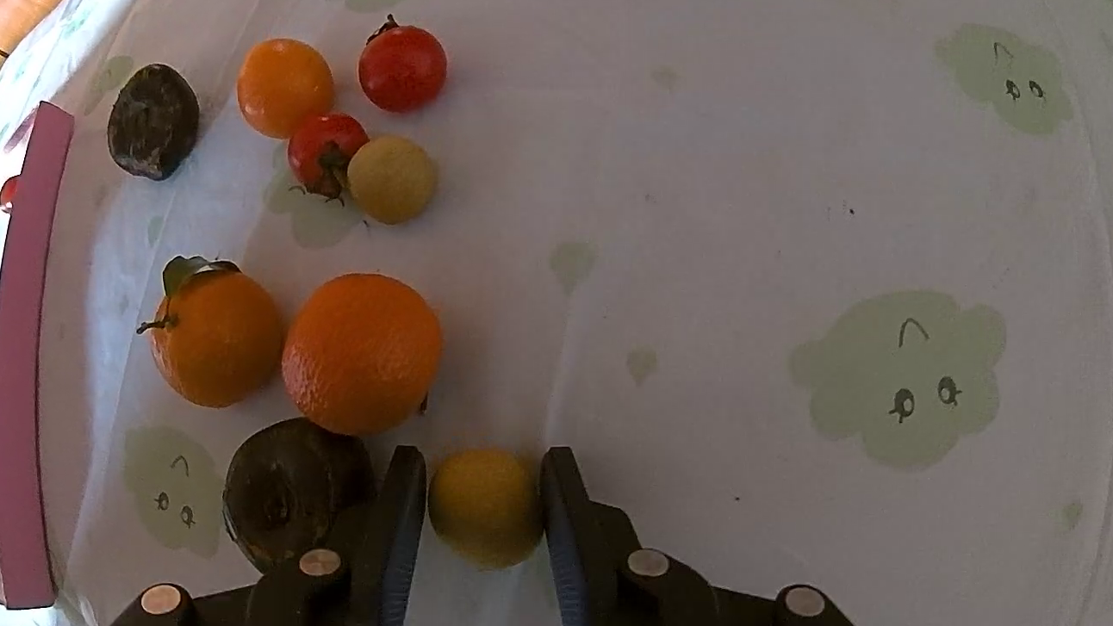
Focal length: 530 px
(1) If someone slid the small yellow fruit at (x=485, y=502) over to the orange at (x=361, y=355), would it travel up or down in the frame?
Solution: Up.
(2) Seen from the wrist camera, is moving the small yellow fruit at (x=485, y=502) toward the dark fruit at (x=155, y=117) a move to the right or to the left?
Solution: Left.
(3) Toward the orange at (x=361, y=355): must the dark fruit at (x=155, y=117) shift left or right in the frame?
Solution: Right.
(4) Based on the photo, is the orange at (x=361, y=355) narrow enough to grip with fingers that open to 20mm? (yes/no)
Solution: No.
